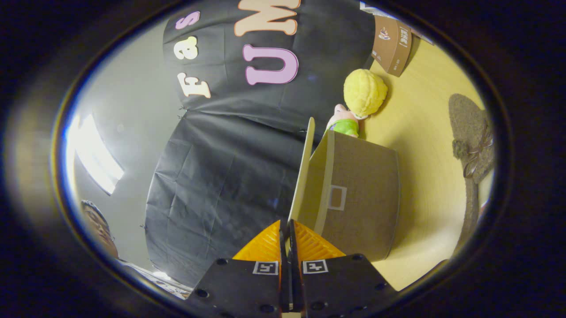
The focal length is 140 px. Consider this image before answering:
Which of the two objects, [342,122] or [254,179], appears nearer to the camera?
[342,122]

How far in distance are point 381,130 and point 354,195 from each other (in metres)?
0.250

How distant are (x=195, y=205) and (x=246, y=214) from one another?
38.0cm

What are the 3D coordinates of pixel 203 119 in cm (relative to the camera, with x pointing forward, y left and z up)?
(103.5, 70.6, 43.7)

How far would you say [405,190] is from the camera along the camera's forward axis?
0.199 m

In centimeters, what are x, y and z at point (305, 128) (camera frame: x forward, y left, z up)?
(91.2, -12.6, 26.9)

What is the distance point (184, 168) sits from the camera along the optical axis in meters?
0.899

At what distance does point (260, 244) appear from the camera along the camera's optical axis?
91 millimetres

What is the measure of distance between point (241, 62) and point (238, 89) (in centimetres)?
23.7

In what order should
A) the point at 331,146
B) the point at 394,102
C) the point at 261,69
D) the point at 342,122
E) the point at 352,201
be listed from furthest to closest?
1. the point at 261,69
2. the point at 342,122
3. the point at 394,102
4. the point at 331,146
5. the point at 352,201

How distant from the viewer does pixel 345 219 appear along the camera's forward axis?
177 millimetres

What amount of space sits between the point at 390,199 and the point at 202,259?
113.9cm

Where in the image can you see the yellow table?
(424, 132)

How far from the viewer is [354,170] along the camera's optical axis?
0.208 m

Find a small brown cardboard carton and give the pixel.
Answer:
(392, 44)

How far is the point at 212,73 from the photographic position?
0.670m

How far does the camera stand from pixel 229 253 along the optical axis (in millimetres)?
701

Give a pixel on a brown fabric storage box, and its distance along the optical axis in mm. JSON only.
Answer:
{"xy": [362, 207], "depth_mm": 187}

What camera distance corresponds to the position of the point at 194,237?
0.724 meters

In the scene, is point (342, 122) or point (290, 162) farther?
point (290, 162)
